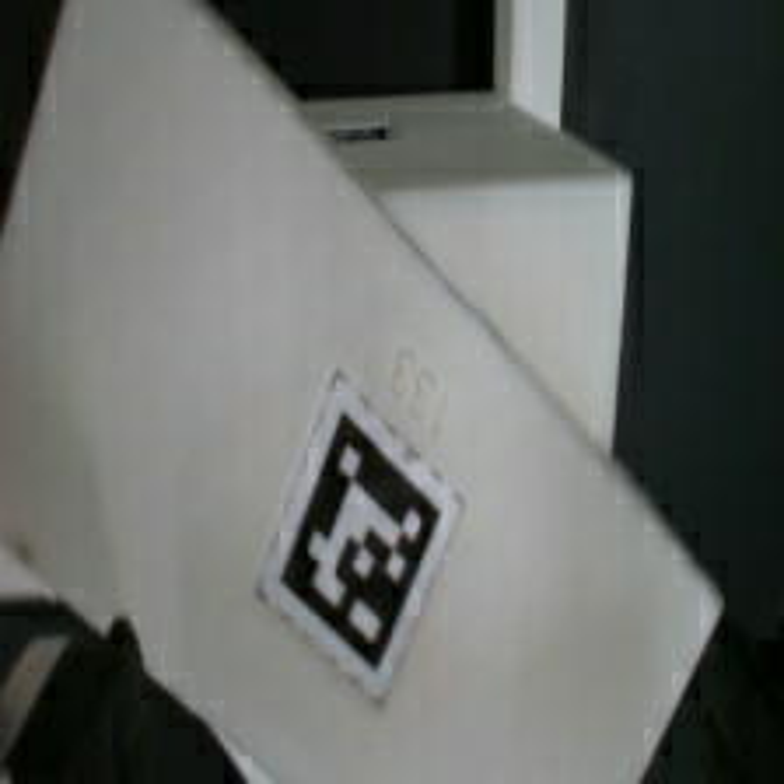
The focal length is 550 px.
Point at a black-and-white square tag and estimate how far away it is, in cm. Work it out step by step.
Pixel: (362, 544)
Opposite edges: (288, 510), (435, 566)
Apparent span = √((435 − 288)² + (566 − 510)²) = 157 px
Actual span ≈ 2.6 cm
Distance from the camera = focal length × actual span / apparent span = 550 × 2.6 / 157 = 9.1 cm
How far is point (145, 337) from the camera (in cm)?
8.7
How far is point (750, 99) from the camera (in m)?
0.254
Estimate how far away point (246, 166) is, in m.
0.083
